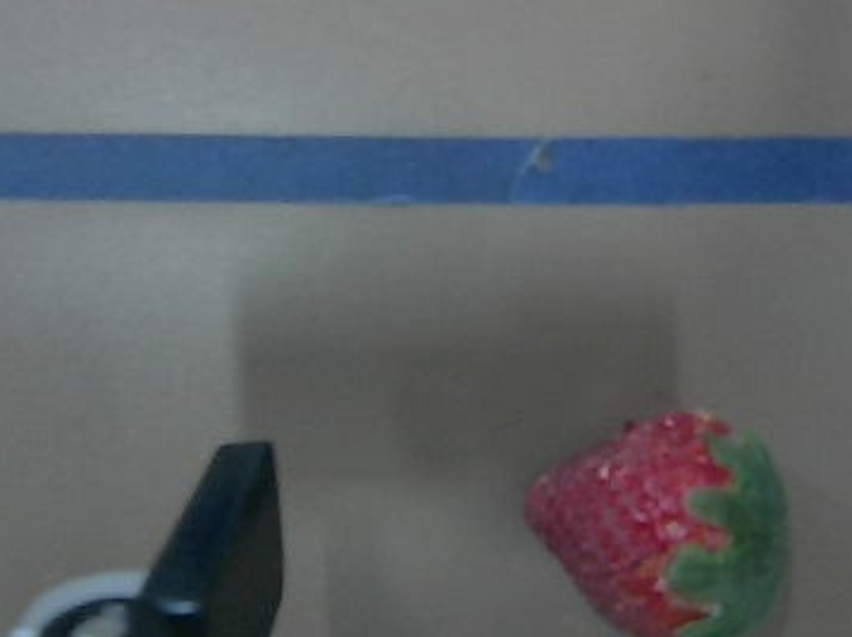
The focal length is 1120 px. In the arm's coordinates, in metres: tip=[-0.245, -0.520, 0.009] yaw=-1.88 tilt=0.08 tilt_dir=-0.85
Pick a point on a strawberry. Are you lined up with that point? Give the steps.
Strawberry: pixel (664, 518)
Spot straight below the gripper: (587, 485)
Error right in the image: about 0.010 m
Error up in the image: about -0.001 m
Image right, in the arm's axes = (cos(yaw), sin(yaw)) = (cos(-1.88), sin(-1.88)) = (-0.304, -0.953)
Image up, in the arm's axes = (-sin(yaw), cos(yaw)) = (0.953, -0.304)
Move = error right * image right + error up * image up = 0.010 * (-0.304, -0.953) + (-0.001) * (0.953, -0.304) = (-0.004, -0.009) m
Goal = tip + move = (-0.245, -0.520) + (-0.004, -0.009) = (-0.249, -0.529) m
Length of the move = sqrt((-0.004)^2 + (-0.009)^2) = 0.010 m
Lined up (within 0.02 m)? 0.010 < 0.02, so yes
